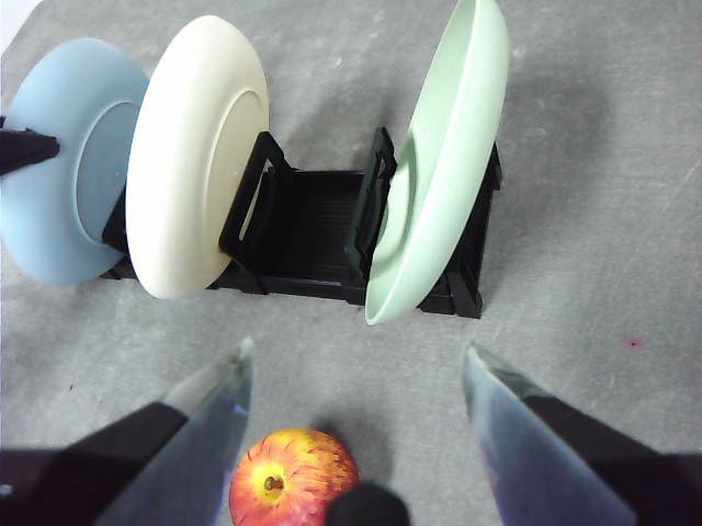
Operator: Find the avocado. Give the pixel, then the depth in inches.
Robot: I don't see an avocado.
Operator: What is the Euclidean distance from the gripper fingertips to the apple? Give it in inches.
Robot: 6.8 inches
